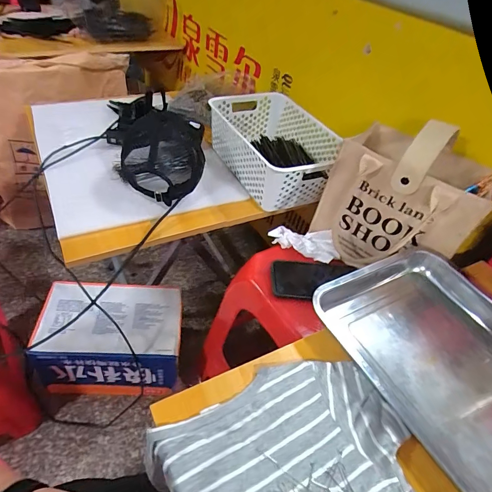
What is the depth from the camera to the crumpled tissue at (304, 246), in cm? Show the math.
Opposite edges: (267, 233), (340, 258)
Physical size across the line of sight ≈ 14.7 cm
Apparent size = √((340 − 267)² + (258 − 233)²) = 77 px
Focal length ≈ 360 px
Depth = focal length × physical size ÷ apparent size = 360 × 14.7 ÷ 77 = 68.7 cm
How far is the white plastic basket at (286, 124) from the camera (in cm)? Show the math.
Opposite edges: (211, 141), (342, 141)
Physical size across the line of sight ≈ 28.7 cm
Apparent size = 342 − 211 = 131 px
Depth = focal length × physical size ÷ apparent size = 360 × 28.7 ÷ 131 = 78.9 cm
